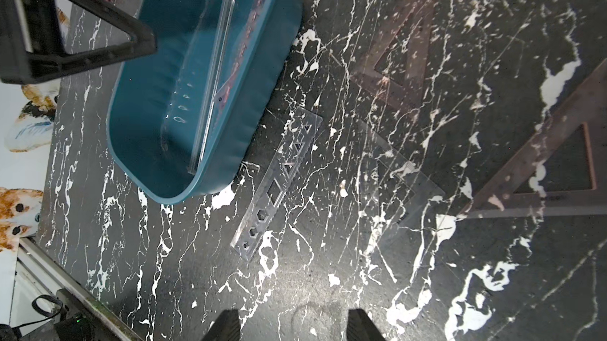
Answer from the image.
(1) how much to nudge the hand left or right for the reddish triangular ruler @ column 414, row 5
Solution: right by 9.2 centimetres
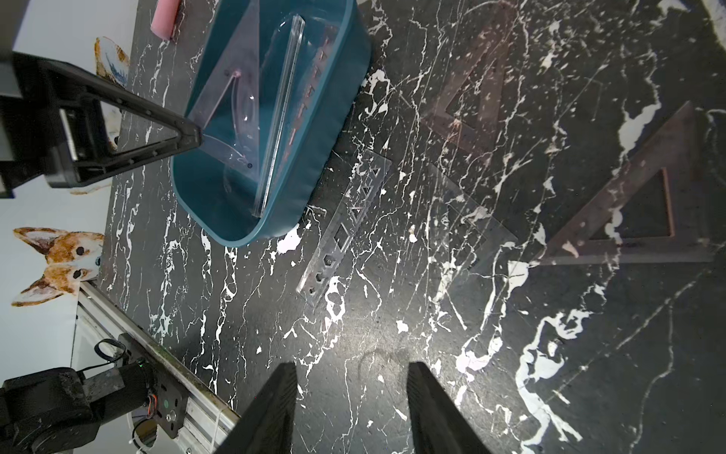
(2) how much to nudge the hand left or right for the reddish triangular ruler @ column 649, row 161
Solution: right by 17.9 centimetres
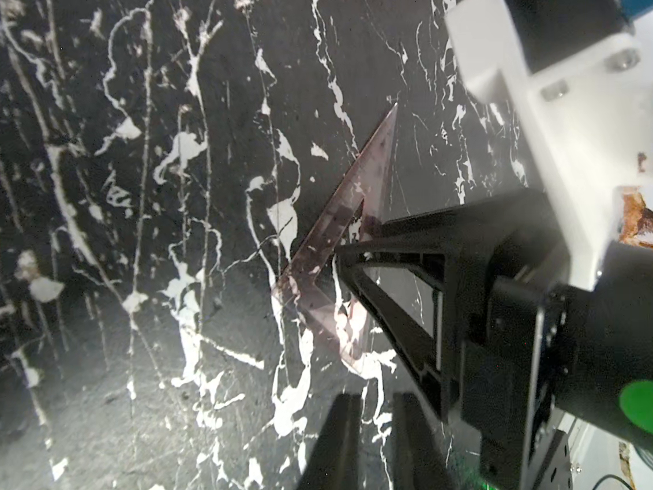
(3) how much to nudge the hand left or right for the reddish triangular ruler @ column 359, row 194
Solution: left by 1.0 centimetres
